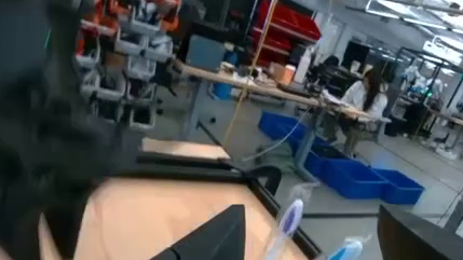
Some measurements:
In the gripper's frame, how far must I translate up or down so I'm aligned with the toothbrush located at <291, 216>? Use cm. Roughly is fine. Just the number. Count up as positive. -9
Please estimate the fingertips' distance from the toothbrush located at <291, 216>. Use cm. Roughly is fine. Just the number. 18
